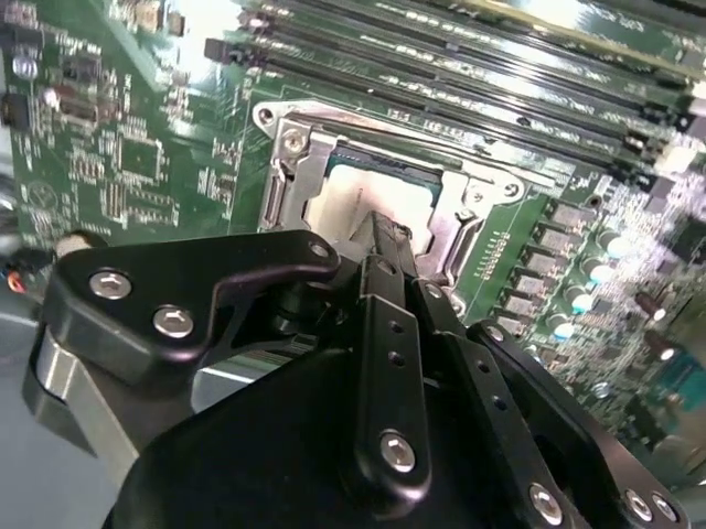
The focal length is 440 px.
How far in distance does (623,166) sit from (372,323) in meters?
0.119

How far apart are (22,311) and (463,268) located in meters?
0.205

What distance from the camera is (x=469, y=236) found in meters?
0.170

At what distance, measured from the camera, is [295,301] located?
0.106 m

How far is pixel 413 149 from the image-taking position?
15.8 cm

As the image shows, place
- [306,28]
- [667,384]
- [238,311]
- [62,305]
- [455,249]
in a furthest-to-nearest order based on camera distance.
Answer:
[667,384] > [455,249] > [306,28] > [238,311] > [62,305]

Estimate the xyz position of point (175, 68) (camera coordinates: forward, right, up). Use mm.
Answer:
(154, -62, 69)

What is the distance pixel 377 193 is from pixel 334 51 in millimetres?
50

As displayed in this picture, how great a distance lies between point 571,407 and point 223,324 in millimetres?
81

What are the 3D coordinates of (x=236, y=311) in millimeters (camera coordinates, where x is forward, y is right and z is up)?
(94, -25, -11)

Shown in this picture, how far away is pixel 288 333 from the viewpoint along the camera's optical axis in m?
0.108

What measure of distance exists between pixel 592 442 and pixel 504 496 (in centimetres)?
3.6

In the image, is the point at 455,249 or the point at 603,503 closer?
the point at 603,503

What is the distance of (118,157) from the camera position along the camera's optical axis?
6.70 inches

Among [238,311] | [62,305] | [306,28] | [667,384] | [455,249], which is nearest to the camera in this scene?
[62,305]

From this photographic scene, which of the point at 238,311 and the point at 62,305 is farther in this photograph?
the point at 238,311

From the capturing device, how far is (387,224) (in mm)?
159

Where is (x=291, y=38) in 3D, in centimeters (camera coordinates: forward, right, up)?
(14.4, -2.0, 7.5)

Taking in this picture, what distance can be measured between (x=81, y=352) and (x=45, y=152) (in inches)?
5.62

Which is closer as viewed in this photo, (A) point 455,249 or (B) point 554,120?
(B) point 554,120

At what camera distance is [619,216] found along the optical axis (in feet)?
0.549

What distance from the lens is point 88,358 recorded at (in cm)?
6.8

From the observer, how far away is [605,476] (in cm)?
8.2
